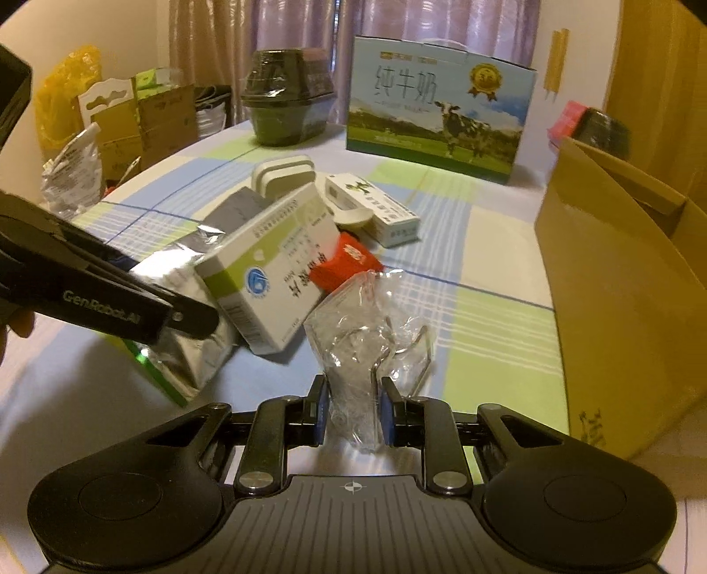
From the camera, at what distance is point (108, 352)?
190mm

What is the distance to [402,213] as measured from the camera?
30.1cm

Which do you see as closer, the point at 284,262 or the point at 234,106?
the point at 284,262

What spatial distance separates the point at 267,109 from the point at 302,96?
59 millimetres

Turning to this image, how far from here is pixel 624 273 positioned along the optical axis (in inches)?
5.72

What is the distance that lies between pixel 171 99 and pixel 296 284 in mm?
1239

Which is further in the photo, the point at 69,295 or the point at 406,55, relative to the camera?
the point at 406,55

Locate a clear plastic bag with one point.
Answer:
[366, 326]

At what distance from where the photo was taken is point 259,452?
6.8 cm

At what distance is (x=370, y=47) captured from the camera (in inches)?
14.88

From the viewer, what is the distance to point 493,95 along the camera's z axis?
37.3 centimetres

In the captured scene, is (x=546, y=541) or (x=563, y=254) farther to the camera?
(x=563, y=254)

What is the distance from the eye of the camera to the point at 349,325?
0.15 metres

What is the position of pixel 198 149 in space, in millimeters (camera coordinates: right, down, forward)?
(-274, -279, 502)

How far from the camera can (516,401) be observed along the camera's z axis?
0.19m

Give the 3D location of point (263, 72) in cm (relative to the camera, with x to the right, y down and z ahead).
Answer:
(-13.5, -35.8, 40.6)

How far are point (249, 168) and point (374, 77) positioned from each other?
9.14 inches

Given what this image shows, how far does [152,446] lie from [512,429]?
0.09 metres
